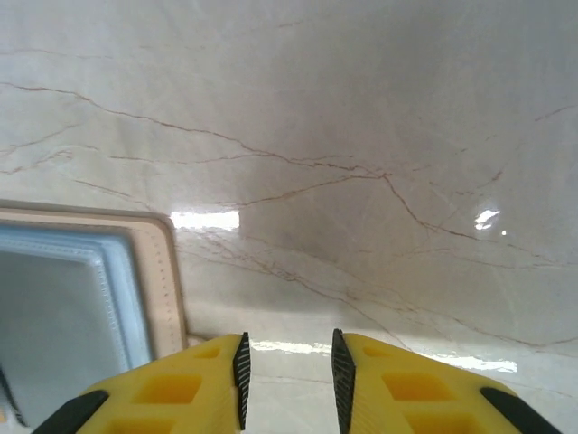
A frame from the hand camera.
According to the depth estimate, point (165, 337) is 0.114 m from the camera.
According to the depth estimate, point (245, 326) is 0.110 m from the camera.
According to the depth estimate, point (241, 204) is 0.092 m from the camera.
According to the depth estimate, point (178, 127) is 0.086 m from the camera.
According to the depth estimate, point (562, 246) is 0.080 m from the camera.
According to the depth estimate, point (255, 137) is 0.084 m from the camera.
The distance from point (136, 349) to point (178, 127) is 0.073 m.
